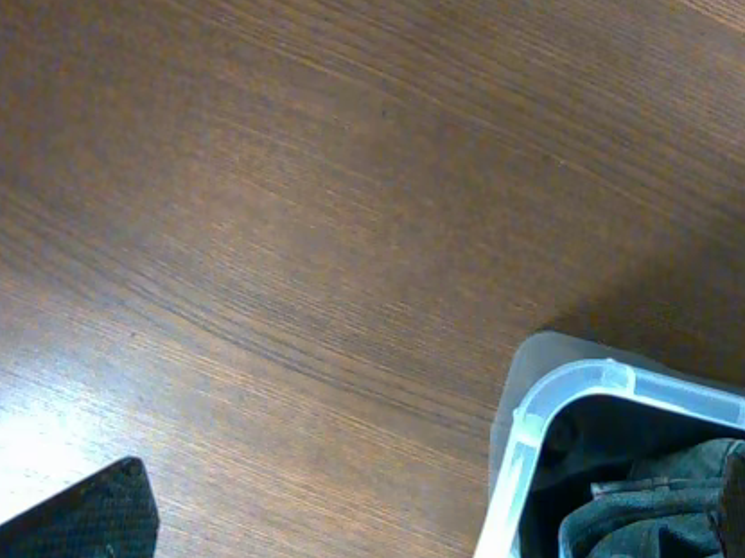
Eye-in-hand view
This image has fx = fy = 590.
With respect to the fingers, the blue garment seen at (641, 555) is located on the right.
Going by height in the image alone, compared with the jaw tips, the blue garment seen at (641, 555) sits lower.
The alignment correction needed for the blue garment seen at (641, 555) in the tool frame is 7.3 cm to the right and 10.8 cm down.
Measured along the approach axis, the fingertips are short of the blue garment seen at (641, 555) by 7.3 cm.
